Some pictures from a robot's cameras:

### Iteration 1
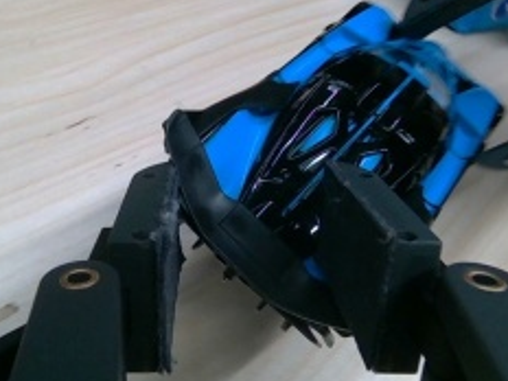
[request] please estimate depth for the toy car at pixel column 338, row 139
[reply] around 11.1 cm

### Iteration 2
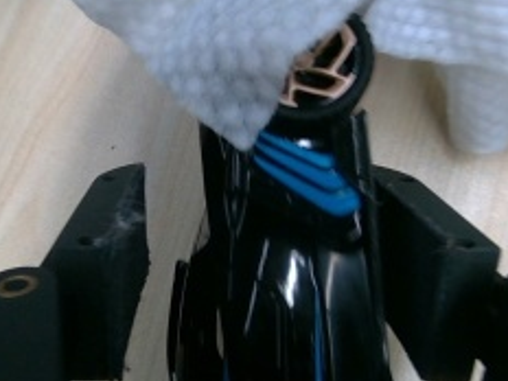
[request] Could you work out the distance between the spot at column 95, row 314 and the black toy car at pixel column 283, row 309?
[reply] around 2.8 cm
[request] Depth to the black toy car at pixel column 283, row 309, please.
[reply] around 7.4 cm
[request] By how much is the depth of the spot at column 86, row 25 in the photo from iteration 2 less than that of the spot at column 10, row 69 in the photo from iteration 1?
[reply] 4.7 cm
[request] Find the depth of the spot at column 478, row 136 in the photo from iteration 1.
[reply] around 15.4 cm
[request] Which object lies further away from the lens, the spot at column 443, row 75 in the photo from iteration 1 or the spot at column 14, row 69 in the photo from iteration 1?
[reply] the spot at column 14, row 69 in the photo from iteration 1
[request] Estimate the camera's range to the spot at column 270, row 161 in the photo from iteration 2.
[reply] around 7.4 cm
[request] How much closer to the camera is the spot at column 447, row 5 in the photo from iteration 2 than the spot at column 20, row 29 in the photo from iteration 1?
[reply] 11.3 cm
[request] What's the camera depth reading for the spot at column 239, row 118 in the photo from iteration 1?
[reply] around 10.2 cm
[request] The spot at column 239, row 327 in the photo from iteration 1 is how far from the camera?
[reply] around 15.8 cm
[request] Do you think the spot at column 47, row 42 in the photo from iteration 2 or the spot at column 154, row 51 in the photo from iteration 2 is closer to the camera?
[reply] the spot at column 154, row 51 in the photo from iteration 2
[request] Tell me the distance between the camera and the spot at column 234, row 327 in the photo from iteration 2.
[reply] around 7.4 cm
